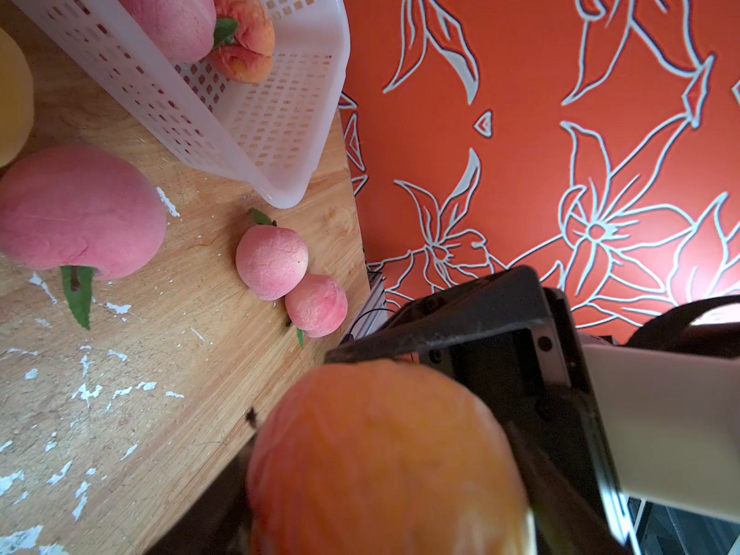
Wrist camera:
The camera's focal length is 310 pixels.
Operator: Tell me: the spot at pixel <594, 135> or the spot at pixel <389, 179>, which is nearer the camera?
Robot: the spot at pixel <594, 135>
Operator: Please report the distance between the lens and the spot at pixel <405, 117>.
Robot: 563 millimetres
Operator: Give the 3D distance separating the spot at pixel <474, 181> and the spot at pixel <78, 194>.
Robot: 560 millimetres
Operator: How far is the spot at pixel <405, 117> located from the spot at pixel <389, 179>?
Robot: 118 millimetres
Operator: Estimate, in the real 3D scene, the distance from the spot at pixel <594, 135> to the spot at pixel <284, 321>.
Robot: 542 millimetres
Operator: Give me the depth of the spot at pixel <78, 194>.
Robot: 163 millimetres
